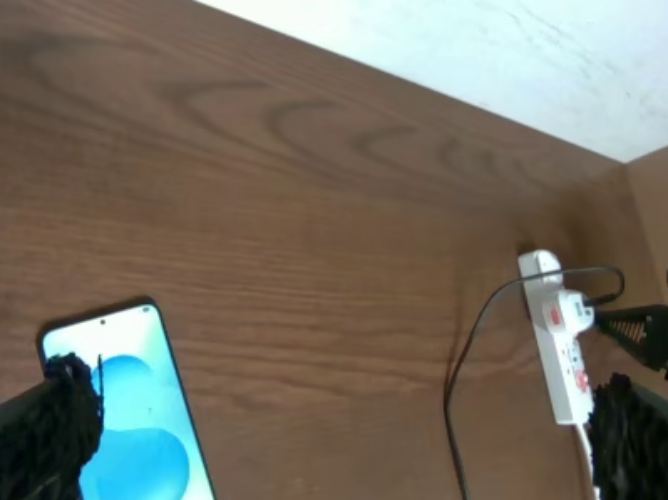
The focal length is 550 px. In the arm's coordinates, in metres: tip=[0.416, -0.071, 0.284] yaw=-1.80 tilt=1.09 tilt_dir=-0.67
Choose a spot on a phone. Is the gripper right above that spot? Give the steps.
Phone: at (146, 477)
Where the gripper would land: (8, 462)
Gap right in the picture ≈ 0.075 m
Gap up in the picture ≈ -0.005 m
Picture right, in the arm's axes = (cos(yaw), sin(yaw)) = (cos(-1.80), sin(-1.80)) = (-0.227, -0.974)
Picture up, in the arm's axes = (-sin(yaw), cos(yaw)) = (0.974, -0.227)
Move = gap right × picture right + gap up × picture up = 0.075 × (-0.227, -0.974) + (-0.005) × (0.974, -0.227) = (-0.022, -0.072) m
Target = tip + move = (0.416, -0.071) + (-0.022, -0.072) = (0.394, -0.143) m
Length of the move = √((-0.022)² + (-0.072)²) = 0.075 m
Lined up (within 0.02 m)? 0.075 ≥ 0.02, so no
